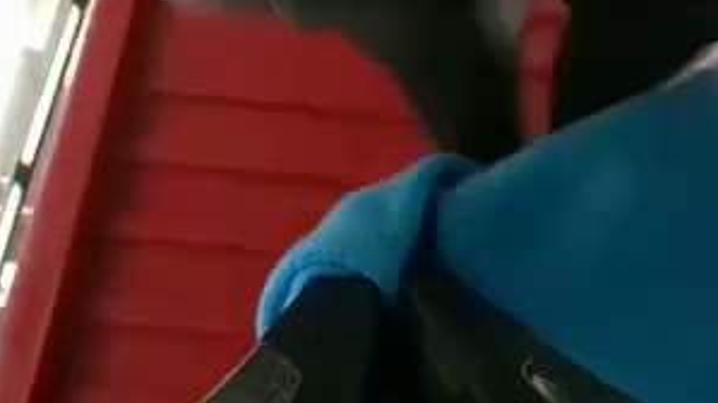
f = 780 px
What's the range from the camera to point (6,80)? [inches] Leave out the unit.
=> 150.3
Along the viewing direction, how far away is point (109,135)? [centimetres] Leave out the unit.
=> 28.6
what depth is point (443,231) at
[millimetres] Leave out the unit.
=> 112
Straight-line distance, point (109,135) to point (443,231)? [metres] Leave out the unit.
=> 0.206
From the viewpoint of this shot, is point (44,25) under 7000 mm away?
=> Yes
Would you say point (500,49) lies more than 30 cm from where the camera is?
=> No
